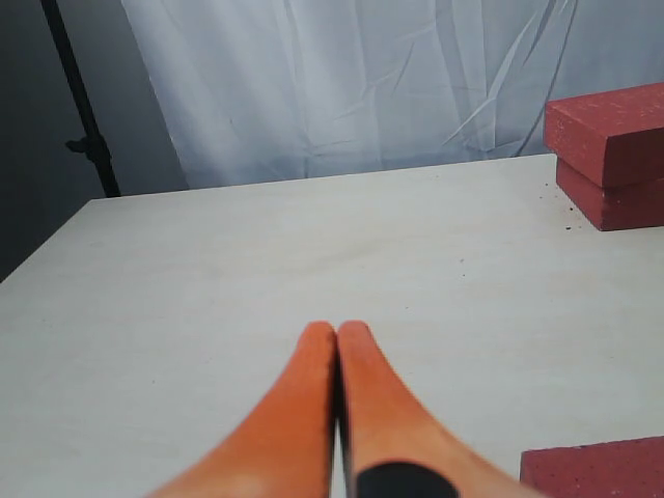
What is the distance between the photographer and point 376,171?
2.403ft

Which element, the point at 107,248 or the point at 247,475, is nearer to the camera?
the point at 247,475

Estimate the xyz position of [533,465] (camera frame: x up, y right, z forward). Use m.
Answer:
(-0.111, 0.094, 0.239)

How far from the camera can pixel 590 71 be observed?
640 millimetres

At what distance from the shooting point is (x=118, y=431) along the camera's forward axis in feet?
1.193

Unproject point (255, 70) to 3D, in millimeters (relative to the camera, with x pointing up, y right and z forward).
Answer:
(208, -99, 682)

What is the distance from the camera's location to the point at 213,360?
41.4 cm

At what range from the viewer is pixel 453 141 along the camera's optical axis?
27.53 inches

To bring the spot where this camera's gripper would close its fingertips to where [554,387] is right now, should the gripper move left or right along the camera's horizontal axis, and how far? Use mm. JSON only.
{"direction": "right", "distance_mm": 148}

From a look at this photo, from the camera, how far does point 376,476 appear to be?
0.201 feet

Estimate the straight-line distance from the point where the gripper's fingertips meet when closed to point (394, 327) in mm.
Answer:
308

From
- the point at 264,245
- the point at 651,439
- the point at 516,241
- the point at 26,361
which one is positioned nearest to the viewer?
the point at 651,439

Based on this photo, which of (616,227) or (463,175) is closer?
(616,227)

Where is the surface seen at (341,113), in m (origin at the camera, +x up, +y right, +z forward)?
(0.153, 0.016, 0.697)

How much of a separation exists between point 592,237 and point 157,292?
1.411 ft

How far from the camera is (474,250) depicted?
502mm

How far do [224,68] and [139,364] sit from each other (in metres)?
0.418

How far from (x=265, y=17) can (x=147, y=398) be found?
18.70 inches

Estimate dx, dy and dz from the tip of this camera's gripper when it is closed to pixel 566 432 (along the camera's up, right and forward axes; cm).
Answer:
(-9.3, 14.2, 19.3)

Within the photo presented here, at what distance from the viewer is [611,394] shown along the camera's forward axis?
1.090 feet

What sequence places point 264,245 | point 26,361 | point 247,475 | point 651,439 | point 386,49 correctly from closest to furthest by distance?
1. point 247,475
2. point 651,439
3. point 26,361
4. point 264,245
5. point 386,49

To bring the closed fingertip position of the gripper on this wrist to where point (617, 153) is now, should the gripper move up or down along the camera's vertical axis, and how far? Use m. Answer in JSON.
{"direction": "up", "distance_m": 0.097}

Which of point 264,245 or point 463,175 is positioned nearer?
point 264,245

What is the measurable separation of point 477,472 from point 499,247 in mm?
462

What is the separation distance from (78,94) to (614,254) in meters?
0.718

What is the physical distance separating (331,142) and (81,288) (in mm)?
367

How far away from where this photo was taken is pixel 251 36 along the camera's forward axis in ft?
2.172
